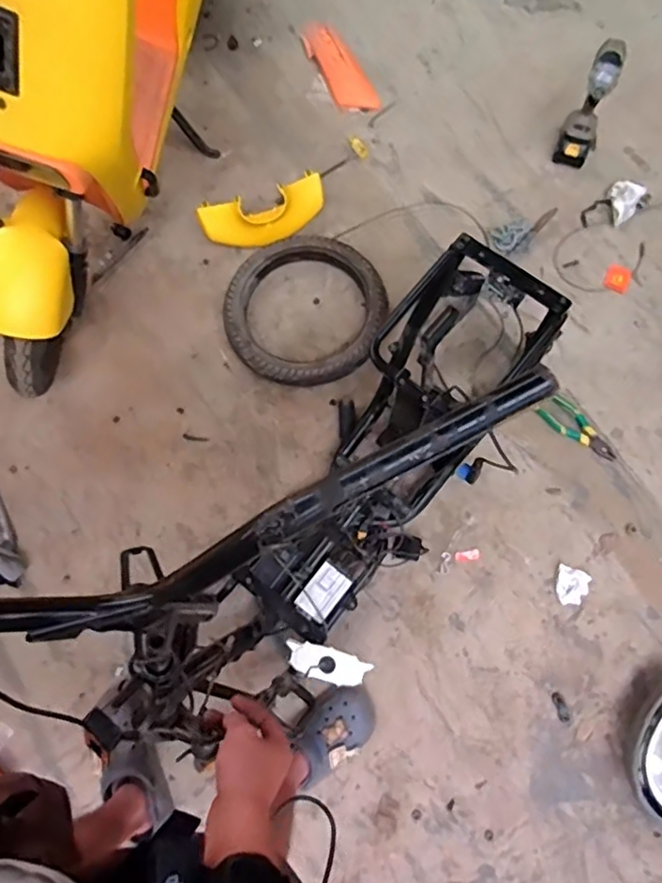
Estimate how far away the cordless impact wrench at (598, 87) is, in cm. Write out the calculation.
Edges: (612, 38), (567, 166)
Real size across the view ≈ 31.5 cm
Apparent size = √((612 − 567)² + (166 − 38)²) = 136 px
Focal length ≈ 610 px
Depth = focal length × real size ÷ apparent size = 610 × 31.5 ÷ 136 = 141.3 cm
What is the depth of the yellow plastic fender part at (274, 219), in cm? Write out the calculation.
Edges: (204, 234), (324, 196)
Real size across the view ≈ 29.5 cm
Apparent size = √((324 − 204)² + (234 − 196)²) = 126 px
Depth = focal length × real size ÷ apparent size = 610 × 29.5 ÷ 126 = 142.8 cm
